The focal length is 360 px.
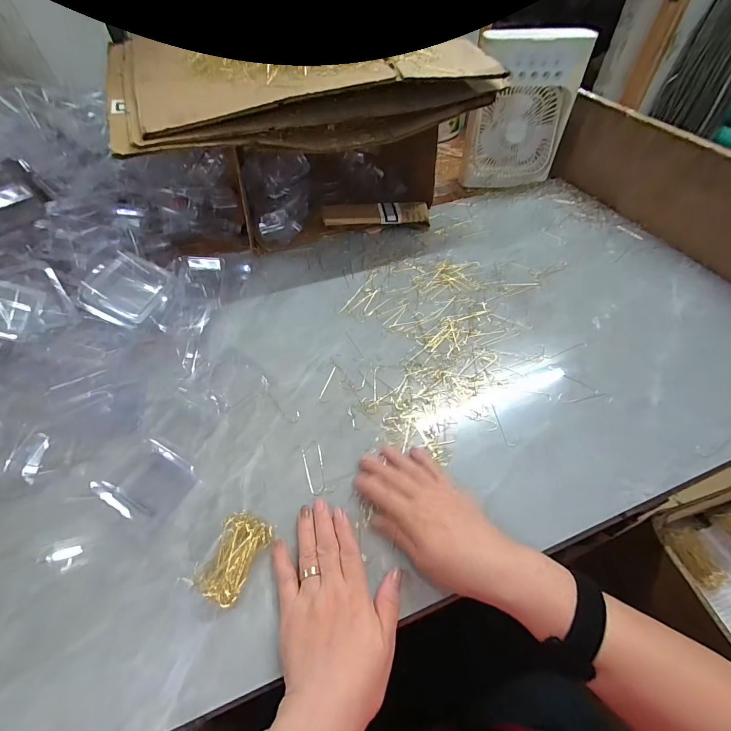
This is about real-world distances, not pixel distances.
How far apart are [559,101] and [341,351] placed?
2.336 feet

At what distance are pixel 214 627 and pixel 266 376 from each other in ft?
0.87

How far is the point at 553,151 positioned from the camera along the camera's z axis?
30.86 inches

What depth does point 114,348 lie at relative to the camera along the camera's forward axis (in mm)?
472

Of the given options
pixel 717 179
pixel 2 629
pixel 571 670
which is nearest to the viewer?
pixel 571 670

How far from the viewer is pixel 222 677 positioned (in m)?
0.29

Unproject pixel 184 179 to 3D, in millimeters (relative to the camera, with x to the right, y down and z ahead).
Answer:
(-306, -313, 613)

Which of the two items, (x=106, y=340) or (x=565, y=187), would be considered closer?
(x=106, y=340)

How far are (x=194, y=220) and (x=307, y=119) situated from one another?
27.8 cm

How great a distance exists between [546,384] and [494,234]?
1.151 feet

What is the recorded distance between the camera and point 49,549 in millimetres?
358

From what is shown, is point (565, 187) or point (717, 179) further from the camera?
point (565, 187)

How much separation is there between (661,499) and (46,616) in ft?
2.00

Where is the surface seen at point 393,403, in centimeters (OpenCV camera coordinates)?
(3.5, 4.6, 44.2)

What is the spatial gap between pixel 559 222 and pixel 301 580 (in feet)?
2.46

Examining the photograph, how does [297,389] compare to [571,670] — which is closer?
[571,670]

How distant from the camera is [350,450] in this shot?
403mm

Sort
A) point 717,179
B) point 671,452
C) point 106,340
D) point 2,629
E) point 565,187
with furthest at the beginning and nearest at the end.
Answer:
point 565,187 → point 717,179 → point 106,340 → point 671,452 → point 2,629

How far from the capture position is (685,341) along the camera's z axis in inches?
20.15

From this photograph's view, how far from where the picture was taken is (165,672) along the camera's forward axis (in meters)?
0.29

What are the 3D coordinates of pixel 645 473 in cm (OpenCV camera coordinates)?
(30.2, 11.6, 39.3)

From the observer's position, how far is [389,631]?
0.937ft

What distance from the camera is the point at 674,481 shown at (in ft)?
1.28
